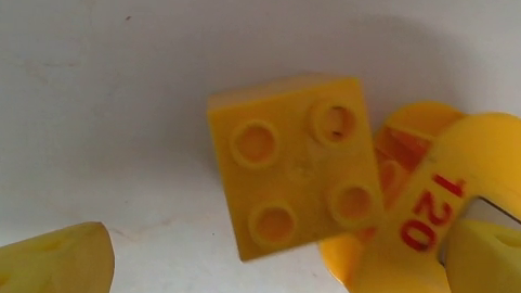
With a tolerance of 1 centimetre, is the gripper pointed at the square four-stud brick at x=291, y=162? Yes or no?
No
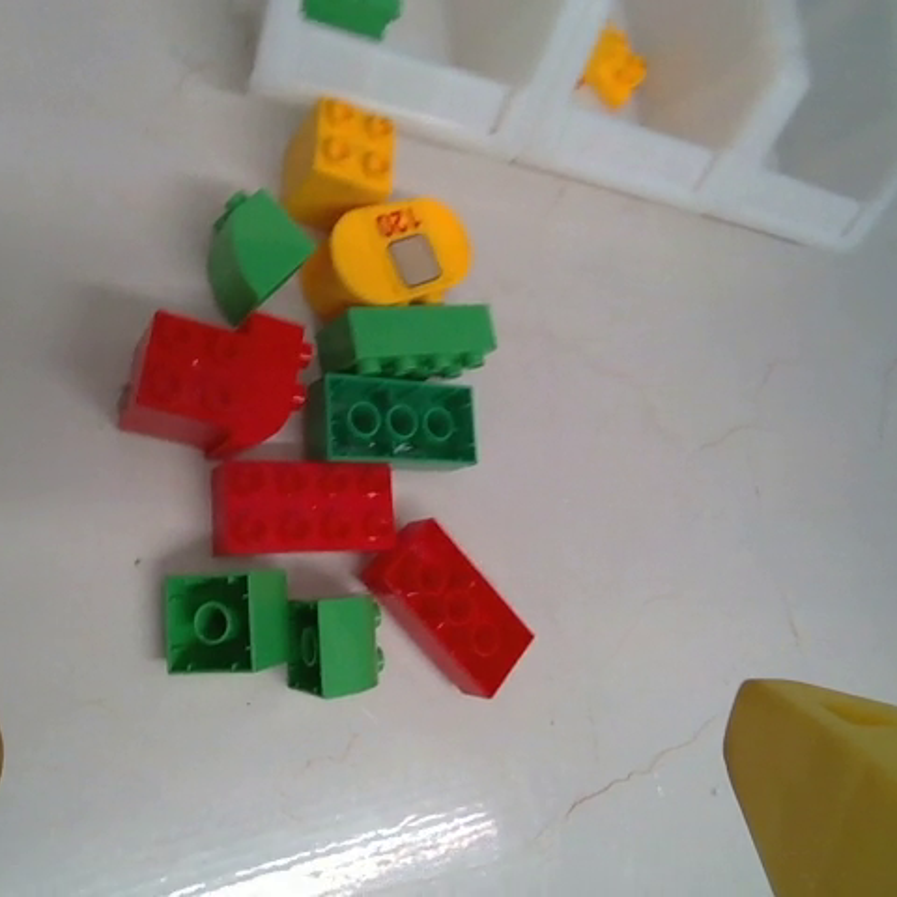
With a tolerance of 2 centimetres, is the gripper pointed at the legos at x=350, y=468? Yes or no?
No
